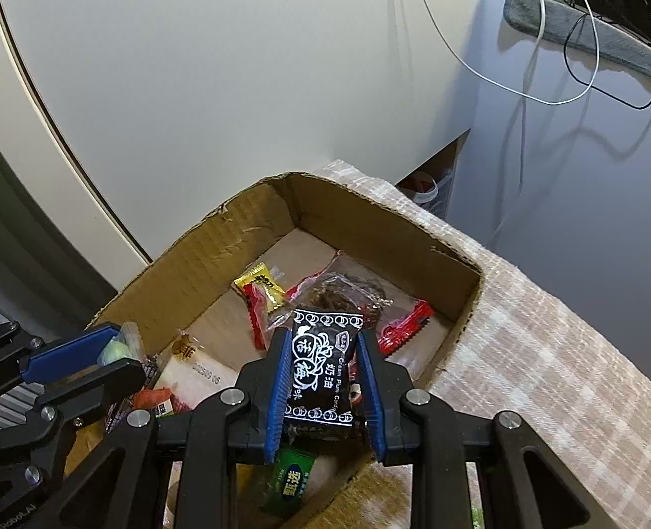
[INFO] the green pack near column 290, row 483 camera range: 137 mm
[INFO] point-to-point distance the green pack near column 290, row 483–the black plum candy packet near column 322, row 370: 85 mm
[INFO] distance camera to the black plum candy packet near column 322, row 370: 113 mm
